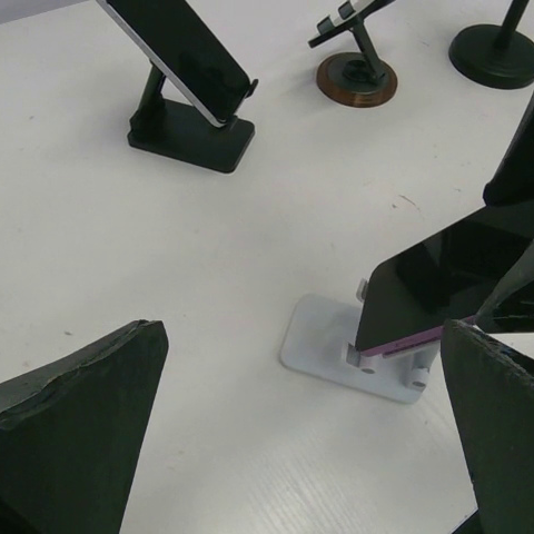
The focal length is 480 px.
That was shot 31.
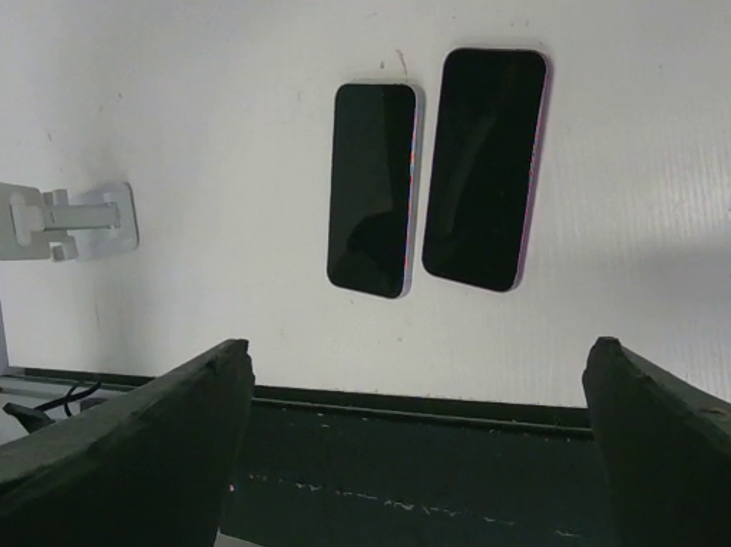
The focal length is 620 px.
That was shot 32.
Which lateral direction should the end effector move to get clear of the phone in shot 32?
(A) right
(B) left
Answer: B
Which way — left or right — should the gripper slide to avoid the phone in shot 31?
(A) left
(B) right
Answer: B
